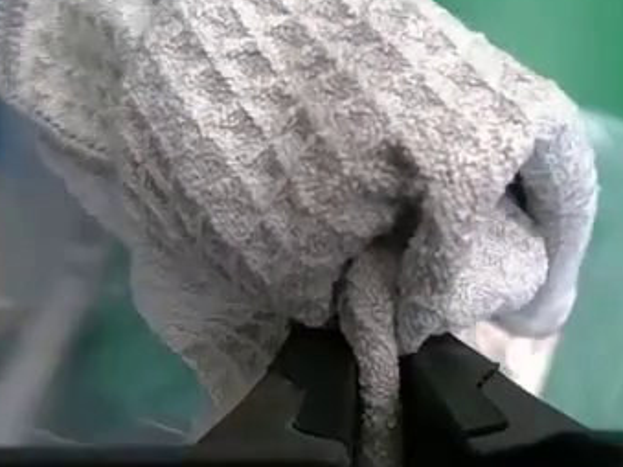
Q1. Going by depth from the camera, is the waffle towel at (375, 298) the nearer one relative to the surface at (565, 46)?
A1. yes

